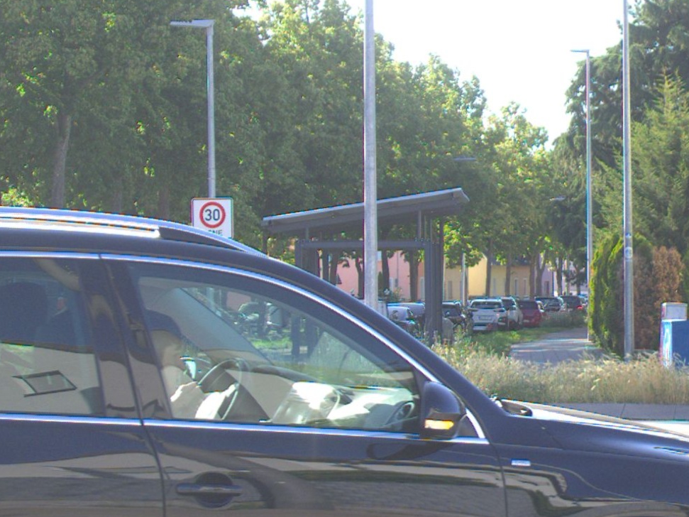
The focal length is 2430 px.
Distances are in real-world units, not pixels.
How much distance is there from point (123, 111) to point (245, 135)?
4755mm

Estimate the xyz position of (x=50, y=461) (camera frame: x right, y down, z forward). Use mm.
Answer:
(-763, 524, 6331)

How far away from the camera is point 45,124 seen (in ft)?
170

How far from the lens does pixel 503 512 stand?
6926mm

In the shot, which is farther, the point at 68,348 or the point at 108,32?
the point at 108,32

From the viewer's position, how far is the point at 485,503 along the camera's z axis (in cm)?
696

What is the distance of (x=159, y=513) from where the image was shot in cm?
643

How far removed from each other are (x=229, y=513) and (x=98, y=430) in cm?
141

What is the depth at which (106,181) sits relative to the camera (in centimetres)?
6625

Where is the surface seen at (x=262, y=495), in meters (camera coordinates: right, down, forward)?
(-0.22, 0.63, 6.56)

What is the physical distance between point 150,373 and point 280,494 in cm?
172

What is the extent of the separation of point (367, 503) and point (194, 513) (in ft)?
1.77

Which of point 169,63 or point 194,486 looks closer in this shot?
point 194,486

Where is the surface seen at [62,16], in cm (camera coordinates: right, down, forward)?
(-585, -498, 5087)

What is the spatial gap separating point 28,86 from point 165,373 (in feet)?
142

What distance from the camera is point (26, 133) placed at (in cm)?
5195

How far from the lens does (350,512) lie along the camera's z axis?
670cm

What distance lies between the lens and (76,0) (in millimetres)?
50629

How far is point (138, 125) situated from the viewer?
179ft

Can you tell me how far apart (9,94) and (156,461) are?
45.6 meters

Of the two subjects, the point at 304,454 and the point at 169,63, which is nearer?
the point at 304,454
